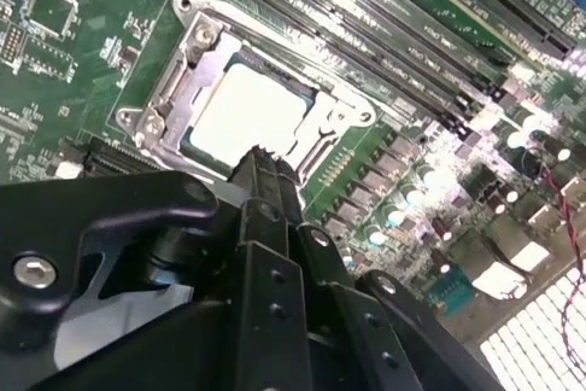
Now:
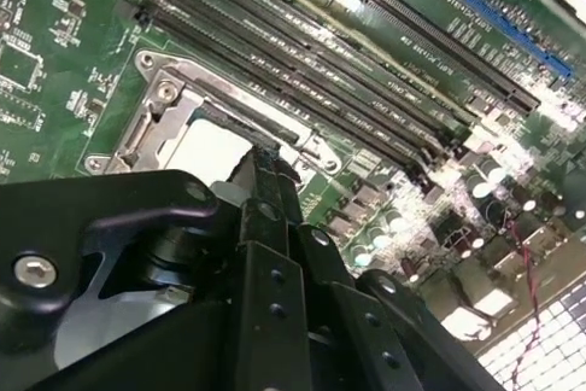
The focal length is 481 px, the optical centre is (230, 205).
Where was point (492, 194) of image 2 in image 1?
[524, 147]
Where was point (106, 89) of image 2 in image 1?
[142, 36]
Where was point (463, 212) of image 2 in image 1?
[495, 168]
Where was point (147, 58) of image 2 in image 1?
[185, 2]
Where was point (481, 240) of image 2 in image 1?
[515, 194]
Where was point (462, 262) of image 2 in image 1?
[495, 219]
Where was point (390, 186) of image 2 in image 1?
[423, 139]
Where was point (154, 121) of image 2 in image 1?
[190, 68]
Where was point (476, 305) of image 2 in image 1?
[513, 260]
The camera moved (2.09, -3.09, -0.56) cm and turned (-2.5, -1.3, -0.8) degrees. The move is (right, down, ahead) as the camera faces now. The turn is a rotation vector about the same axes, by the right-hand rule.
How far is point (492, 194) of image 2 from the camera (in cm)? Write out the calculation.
In image 1: (524, 147)
Lens distortion: small
Corrected for the turn = (524, 147) rotated by (2.5, 1.3, 0.8) degrees = (542, 129)
Shift in y = 129 - 194 = -65 px
Pixels from centre = 129 - 205 = -76 px
Depth = (focal length · move down - pixels from centre · move ahead) / shift = (481 · (-3.09) - (-76) · (-0.56)) / (-65) = (-1486.29 - 42.56) / (-65) = -1528.85 / (-65) = 23.5 cm
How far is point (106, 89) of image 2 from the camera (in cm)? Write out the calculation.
In image 1: (142, 36)
Lens distortion: small
Corrected for the turn = (142, 36) rotated by (2.5, 1.3, 0.8) degrees = (154, 12)
Shift in y = 12 - 89 = -77 px
Pixels from centre = 12 - 205 = -193 px
Depth = (focal length · move down - pixels from centre · move ahead) / shift = (481 · (-3.09) - (-193) · (-0.56)) / (-77) = (-1486.29 - 108.08) / (-77) = -1594.37 / (-77) = 20.7 cm
